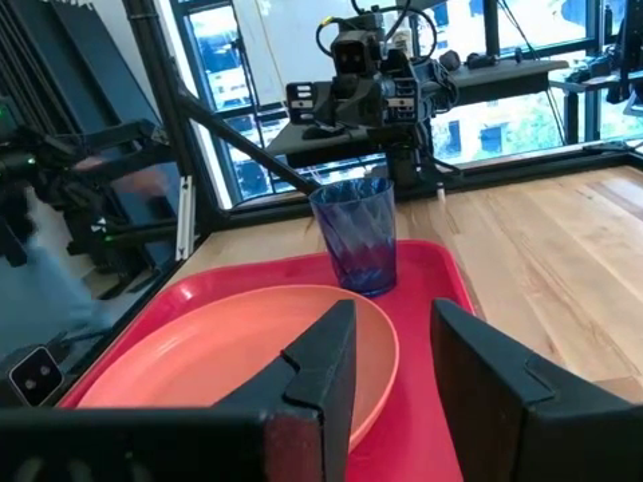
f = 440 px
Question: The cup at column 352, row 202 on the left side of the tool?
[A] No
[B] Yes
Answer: B

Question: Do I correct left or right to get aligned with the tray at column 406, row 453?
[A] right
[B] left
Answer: A

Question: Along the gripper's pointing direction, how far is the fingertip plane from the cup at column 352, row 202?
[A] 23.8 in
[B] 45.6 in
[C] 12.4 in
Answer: C

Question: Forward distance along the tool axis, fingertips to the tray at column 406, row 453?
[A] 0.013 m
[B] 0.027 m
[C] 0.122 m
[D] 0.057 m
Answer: C

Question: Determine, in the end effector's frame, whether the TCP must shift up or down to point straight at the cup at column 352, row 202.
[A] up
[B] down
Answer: B

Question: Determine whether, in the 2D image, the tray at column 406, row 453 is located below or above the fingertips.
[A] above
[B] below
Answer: B

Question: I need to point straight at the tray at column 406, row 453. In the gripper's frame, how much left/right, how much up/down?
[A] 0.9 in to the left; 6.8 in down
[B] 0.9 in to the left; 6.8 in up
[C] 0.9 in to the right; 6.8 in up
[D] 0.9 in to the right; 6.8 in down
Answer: D

